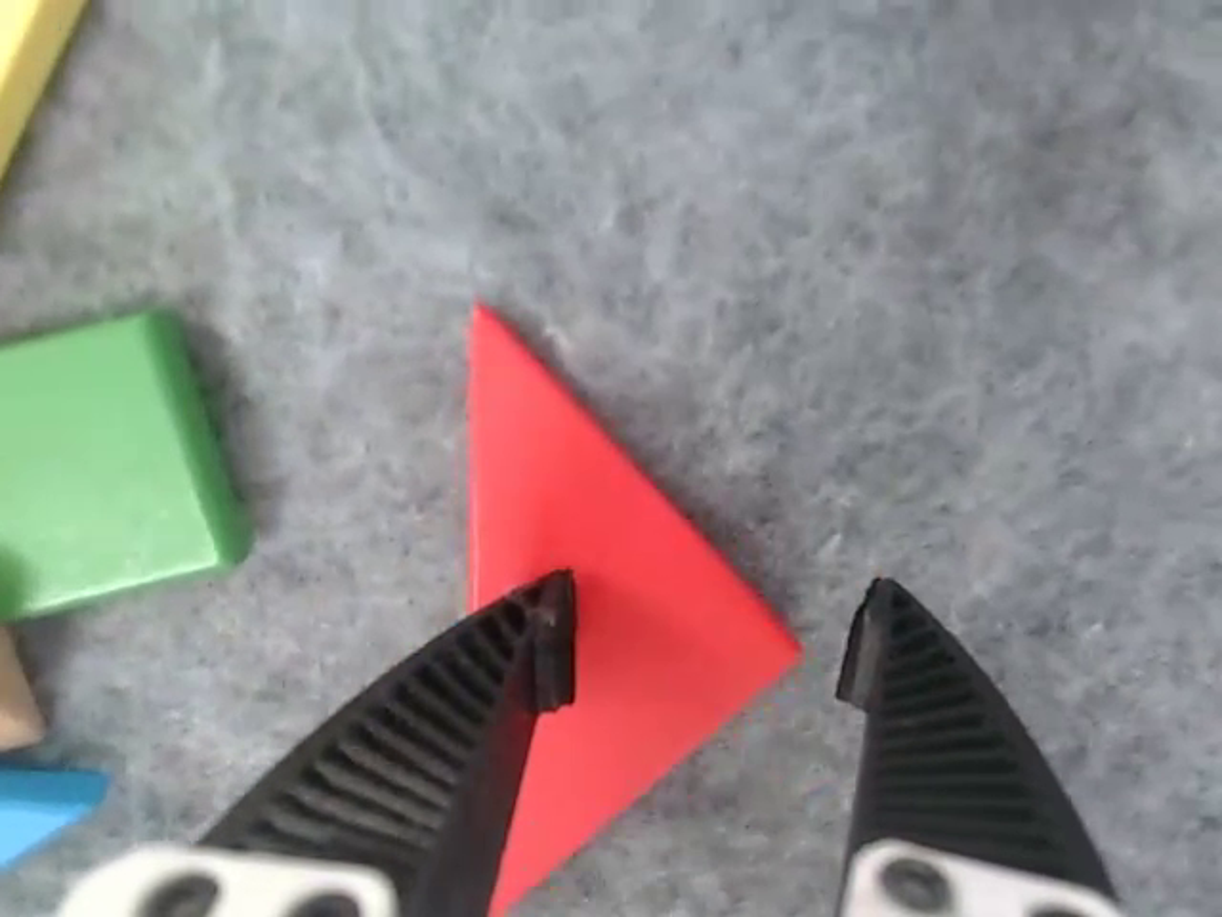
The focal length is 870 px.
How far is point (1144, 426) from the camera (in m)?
0.123
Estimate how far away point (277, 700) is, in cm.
12.8
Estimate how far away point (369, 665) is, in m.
0.128
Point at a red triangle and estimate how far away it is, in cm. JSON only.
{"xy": [590, 556], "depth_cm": 12.3}
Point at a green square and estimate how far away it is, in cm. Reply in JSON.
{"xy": [105, 469], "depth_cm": 11.1}
